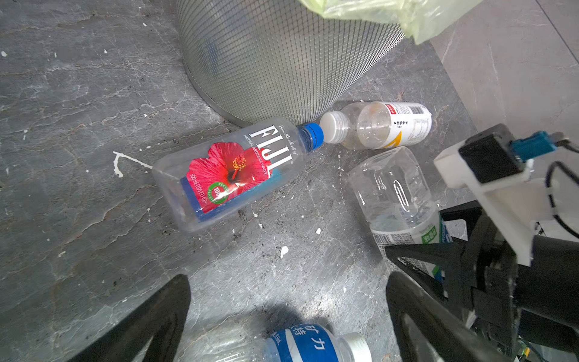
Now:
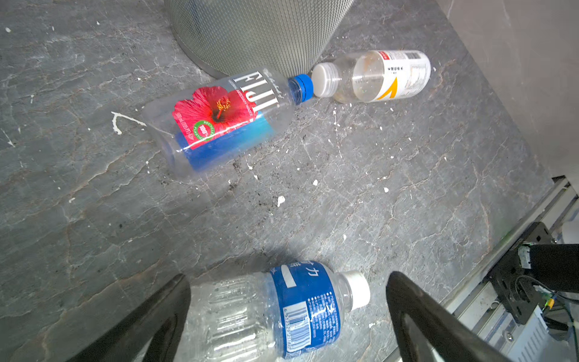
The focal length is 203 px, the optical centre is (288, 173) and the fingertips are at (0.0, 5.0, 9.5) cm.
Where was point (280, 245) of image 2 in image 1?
[281, 301]
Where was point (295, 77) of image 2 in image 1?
[306, 125]
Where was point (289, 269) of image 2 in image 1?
[294, 338]
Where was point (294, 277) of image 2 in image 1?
[300, 351]
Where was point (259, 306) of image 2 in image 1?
out of view
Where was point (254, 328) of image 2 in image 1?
out of view
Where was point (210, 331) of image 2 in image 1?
out of view
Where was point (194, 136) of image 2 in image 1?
[208, 199]
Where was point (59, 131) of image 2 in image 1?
[53, 173]
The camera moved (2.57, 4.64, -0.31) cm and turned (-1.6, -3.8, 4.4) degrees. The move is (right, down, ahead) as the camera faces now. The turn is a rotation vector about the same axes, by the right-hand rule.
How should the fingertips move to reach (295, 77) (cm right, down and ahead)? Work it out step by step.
Same point in image 1: (306, 125)
Lens distortion: small, but non-square pixels can throw off triangulation
Estimated depth ≈ 24.3 cm
Right of the camera ≈ 0.8 cm
Down from the camera ≈ -10.8 cm
Offset = (right, down, depth) − fingertips = (0.8, -10.8, 24.3) − (0.0, 5.0, 9.5) = (0.8, -15.8, 14.8) cm
Between the fingers? no
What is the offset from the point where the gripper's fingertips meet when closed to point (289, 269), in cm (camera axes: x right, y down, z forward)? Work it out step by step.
Same point in image 1: (294, 338)
Lens distortion: small
Without the rotation = (294, 338) rotated by (1.6, 3.8, -4.4) degrees = (319, 328)
Disparity in y = 328 − 269 = 59 px
Pixels from centre = 328 − 173 = 155 px
Depth = (focal length × move down − pixels from centre × move ahead) ÷ disparity = (203 × 4.64 − 155 × (-0.31)) ÷ 59 = (941.92 − (-48.05)) ÷ 59 = 989.97 ÷ 59 = 16.8 cm
Right of the camera ≈ 0.0 cm
Down from the camera ≈ 7.4 cm
Offset = (right, down, depth) − fingertips = (0.0, 7.4, 16.8) − (0.0, 5.0, 9.5) = (0.0, 2.4, 7.3) cm
Between the fingers? no
